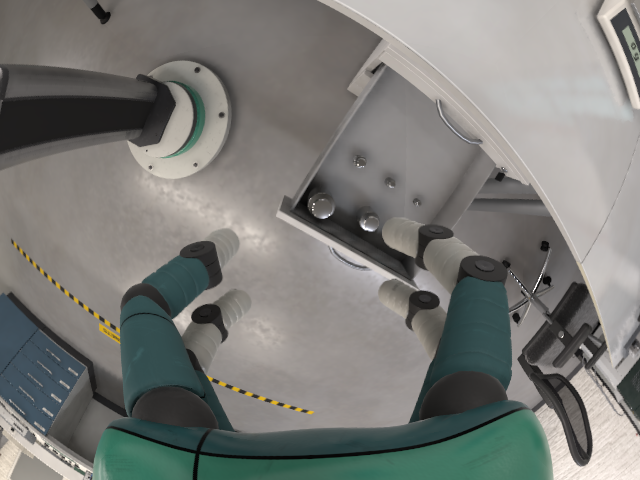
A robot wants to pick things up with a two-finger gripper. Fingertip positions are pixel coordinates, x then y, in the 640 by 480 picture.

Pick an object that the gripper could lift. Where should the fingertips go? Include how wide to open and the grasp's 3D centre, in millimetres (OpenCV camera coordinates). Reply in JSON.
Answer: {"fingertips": [[356, 226], [379, 211]], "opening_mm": 70, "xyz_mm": [123, -55, 654]}

